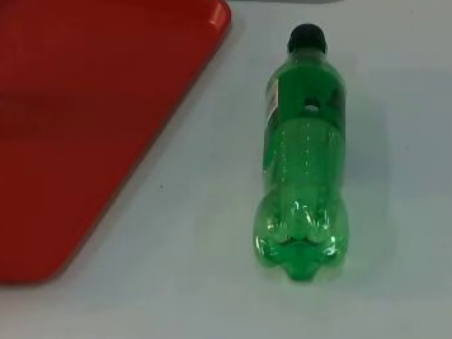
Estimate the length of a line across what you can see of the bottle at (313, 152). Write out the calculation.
True size ≈ 5.5 cm
Edges: (264, 152), (343, 152)
Size in the image = 343 - 264 = 79 px
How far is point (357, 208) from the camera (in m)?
0.547
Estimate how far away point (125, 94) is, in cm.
64.1
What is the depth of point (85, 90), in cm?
64.8
